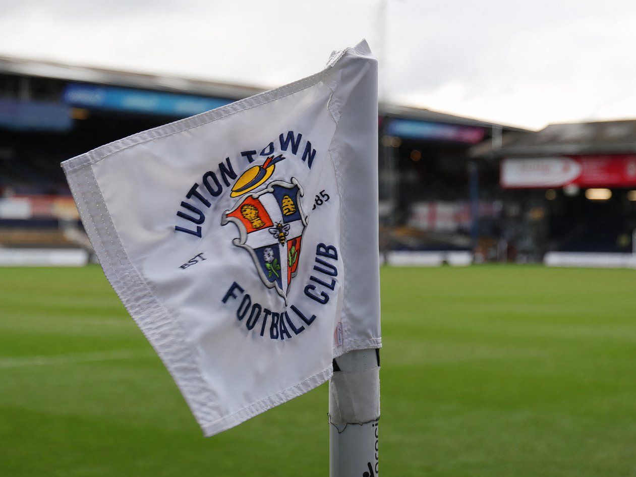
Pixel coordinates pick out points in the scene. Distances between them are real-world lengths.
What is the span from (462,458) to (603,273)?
1297 inches

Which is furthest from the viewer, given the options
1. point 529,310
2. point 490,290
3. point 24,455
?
point 490,290

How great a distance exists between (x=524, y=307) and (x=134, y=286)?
17758 mm

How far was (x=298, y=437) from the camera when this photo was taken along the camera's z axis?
6.81 metres

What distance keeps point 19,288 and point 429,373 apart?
1634 centimetres

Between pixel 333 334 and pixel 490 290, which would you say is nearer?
pixel 333 334

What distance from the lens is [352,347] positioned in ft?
7.73

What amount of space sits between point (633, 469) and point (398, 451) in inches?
57.8

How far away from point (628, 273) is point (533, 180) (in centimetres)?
1898

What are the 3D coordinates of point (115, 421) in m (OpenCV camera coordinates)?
(-1.57, 1.42, 7.36)

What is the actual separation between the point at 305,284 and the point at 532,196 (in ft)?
206

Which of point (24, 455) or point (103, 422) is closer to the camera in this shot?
point (24, 455)

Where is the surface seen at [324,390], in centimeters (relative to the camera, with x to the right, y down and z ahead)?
(6, 141, 889)

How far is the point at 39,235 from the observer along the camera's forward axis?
1896 inches

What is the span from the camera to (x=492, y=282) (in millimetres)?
29354

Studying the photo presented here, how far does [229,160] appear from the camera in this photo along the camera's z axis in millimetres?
2143

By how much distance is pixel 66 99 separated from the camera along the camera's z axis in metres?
45.4

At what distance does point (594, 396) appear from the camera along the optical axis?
8.62 metres

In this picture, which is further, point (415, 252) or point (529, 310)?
point (415, 252)

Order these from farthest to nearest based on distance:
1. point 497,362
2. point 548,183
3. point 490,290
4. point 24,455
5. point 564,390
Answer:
point 548,183 → point 490,290 → point 497,362 → point 564,390 → point 24,455

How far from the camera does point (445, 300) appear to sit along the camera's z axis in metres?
21.2

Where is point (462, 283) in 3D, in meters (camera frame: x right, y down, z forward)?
(4.31, 1.34, 28.59)

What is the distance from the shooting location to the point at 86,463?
5992mm
